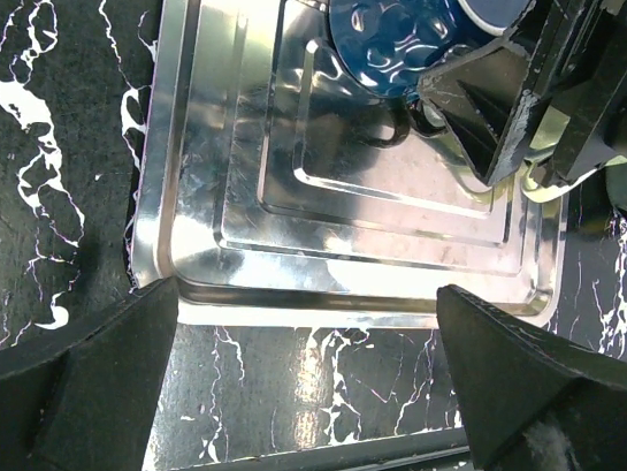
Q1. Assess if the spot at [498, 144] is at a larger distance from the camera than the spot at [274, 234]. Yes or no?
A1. No.

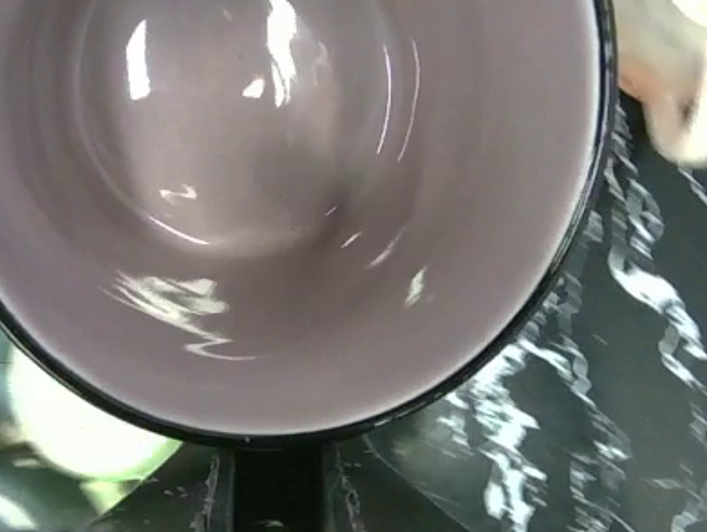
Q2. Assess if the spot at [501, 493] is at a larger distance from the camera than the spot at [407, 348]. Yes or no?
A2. Yes.

